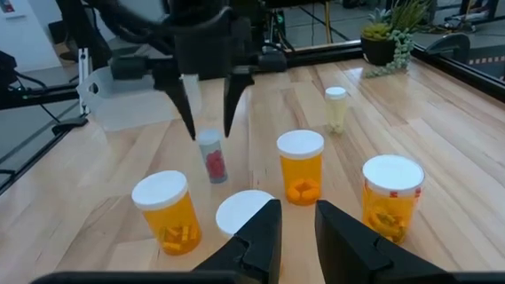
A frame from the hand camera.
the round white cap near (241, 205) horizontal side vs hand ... Left
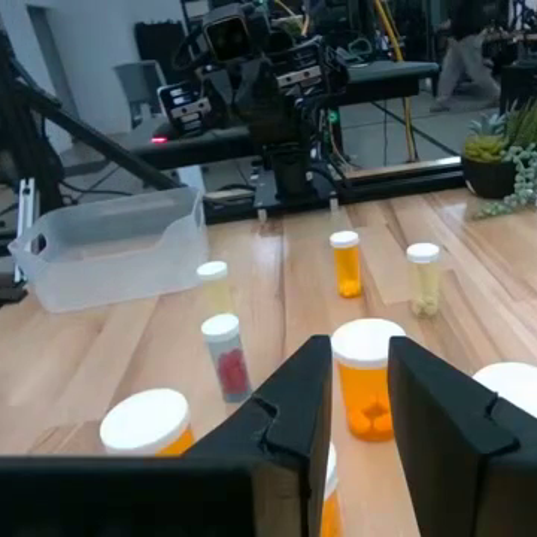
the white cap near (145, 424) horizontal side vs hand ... Left
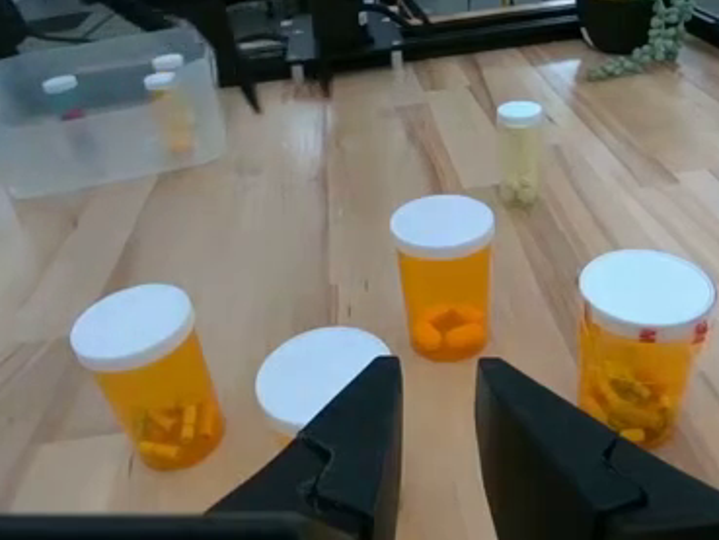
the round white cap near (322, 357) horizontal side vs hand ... Left
